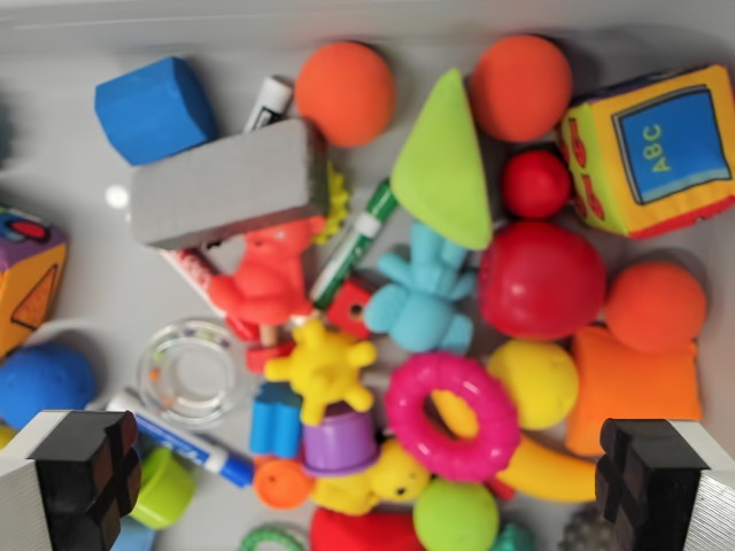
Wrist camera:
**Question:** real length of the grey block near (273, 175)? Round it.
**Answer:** Measured end to end, the grey block near (273, 175) is approximately 13 cm.

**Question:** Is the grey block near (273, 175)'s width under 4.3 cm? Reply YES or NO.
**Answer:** NO

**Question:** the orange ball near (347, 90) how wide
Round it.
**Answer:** A grasp on the orange ball near (347, 90) requires a jaw opening of about 6 cm.

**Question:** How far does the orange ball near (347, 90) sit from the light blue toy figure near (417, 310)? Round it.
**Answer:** Measured in 3D, the distance from the light blue toy figure near (417, 310) to the orange ball near (347, 90) is 14 cm.

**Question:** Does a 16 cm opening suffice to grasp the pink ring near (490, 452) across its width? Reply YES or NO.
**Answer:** YES

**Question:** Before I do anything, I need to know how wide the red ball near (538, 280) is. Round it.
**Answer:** The physical width of the red ball near (538, 280) comes out to 8 cm.

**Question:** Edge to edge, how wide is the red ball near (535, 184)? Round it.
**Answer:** Measured across, the red ball near (535, 184) comes to 4 cm.

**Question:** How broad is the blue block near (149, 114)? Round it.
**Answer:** The true width of the blue block near (149, 114) is 7 cm.

